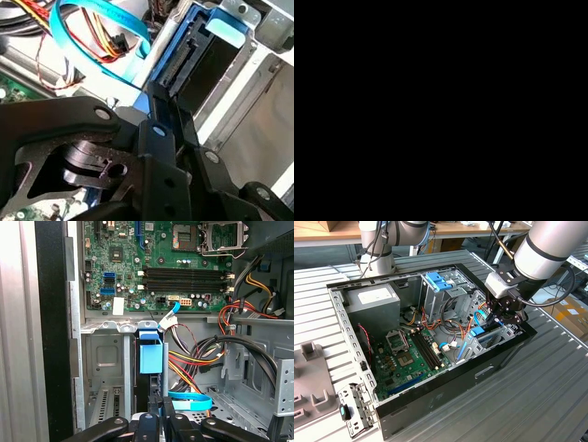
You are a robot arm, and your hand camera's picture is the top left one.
Q1. Which object, point column 277, row 16 or point column 33, row 216, has more distance to the camera?
A1. point column 33, row 216

Q2. How much distance separates the camera from the disk at pixel column 203, row 57? No need to be exact.
A2. about 7 inches

Q3. Depth of point column 119, row 148 from the viewer? No need to be exact.
A3. about 4 inches

Q4. Which object, point column 188, row 212 or point column 148, row 90, has more distance to the camera?
A4. point column 148, row 90

Q5. State how much farther from the camera point column 206, row 77 is than point column 84, row 173. No need to be exact.
A5. about 2 inches

Q6. Point column 33, row 216 is how far from point column 206, row 77? No need to be exact.
A6. about 10 inches

